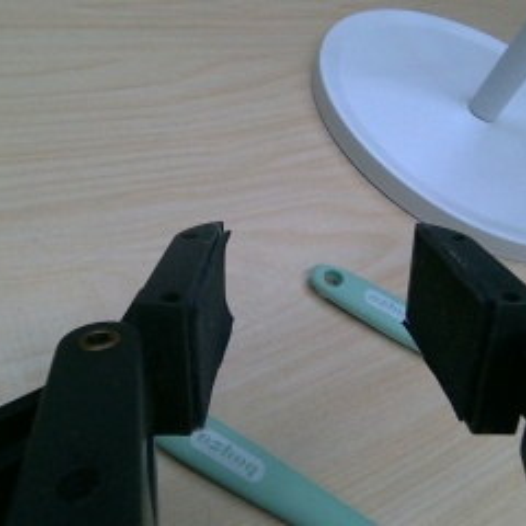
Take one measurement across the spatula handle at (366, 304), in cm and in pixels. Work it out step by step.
Real span ≈ 1.4 cm
Edges: (359, 318), (376, 288)
Span in the image = √((376 - 359)² + (318 - 288)²) = 34 px
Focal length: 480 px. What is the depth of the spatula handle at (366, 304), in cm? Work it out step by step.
Distance = focal length · real span / span in the image = 480 · 1.4 / 34 = 19.8 cm
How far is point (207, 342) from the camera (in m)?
0.086
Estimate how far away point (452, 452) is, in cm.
17.0
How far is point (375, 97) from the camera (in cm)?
26.3
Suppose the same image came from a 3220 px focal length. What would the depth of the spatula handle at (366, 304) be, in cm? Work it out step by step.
Distance = focal length · real span / span in the image = 3220 · 1.4 / 34 = 132.6 cm
